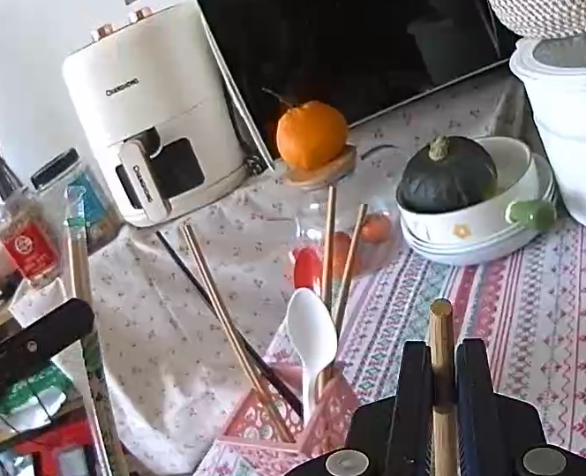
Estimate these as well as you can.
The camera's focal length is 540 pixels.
Input: Give me the depth of the spot at pixel [110, 131]. I need it in centimeters. No need to be exact. Just the number.
Output: 75
Input: Estimate the real-world distance between the spot at pixel [460, 219] and the spot at pixel [260, 172]. I need it in centimeters. No need to be exact. Just the number.
Output: 39
Input: Work out how far the spot at pixel [260, 172] is from the camera's viewpoint. I need it in centimeters. No need to be exact. Just the number.
Output: 81
